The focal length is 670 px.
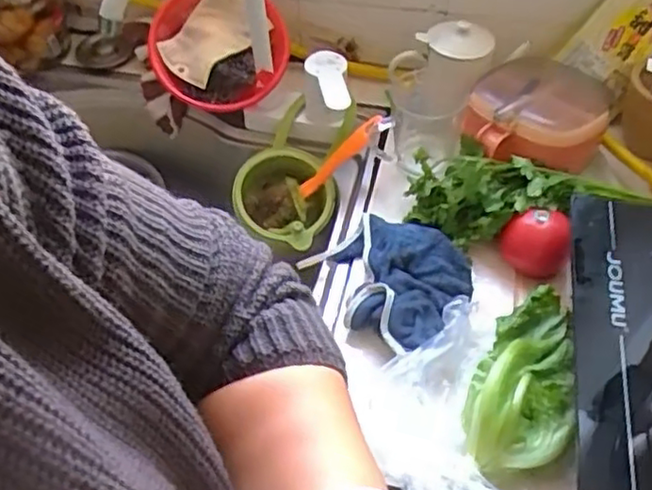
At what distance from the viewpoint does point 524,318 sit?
0.628 meters

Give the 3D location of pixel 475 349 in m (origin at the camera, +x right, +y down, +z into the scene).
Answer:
(0.144, 0.100, 0.650)

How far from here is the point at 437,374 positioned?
63.0 centimetres

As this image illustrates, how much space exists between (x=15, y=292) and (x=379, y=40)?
786 mm

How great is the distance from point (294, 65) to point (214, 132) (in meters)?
0.155

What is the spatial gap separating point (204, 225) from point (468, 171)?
1.485ft

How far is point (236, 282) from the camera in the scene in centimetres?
32.8

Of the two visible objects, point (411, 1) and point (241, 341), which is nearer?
point (241, 341)

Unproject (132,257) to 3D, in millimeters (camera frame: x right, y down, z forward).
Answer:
(-77, 5, 270)

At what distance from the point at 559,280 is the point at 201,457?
1.674ft

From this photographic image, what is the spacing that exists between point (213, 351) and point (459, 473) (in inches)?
11.32

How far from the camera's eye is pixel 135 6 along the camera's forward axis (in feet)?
3.140

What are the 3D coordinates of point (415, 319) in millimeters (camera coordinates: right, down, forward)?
(88, 73, 656)

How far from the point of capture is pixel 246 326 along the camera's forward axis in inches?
12.74

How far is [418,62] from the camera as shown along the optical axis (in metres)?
0.841

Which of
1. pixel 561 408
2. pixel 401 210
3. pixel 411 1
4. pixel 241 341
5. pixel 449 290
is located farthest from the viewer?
pixel 411 1

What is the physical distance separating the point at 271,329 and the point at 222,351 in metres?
0.026

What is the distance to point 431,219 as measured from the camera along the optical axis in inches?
28.81

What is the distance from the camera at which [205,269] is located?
31.0 centimetres

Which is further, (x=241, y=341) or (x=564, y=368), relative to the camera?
(x=564, y=368)

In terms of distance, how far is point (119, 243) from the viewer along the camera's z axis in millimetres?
263

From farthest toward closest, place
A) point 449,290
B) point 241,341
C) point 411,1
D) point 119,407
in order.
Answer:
point 411,1
point 449,290
point 241,341
point 119,407

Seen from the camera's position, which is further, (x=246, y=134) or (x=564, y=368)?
(x=246, y=134)
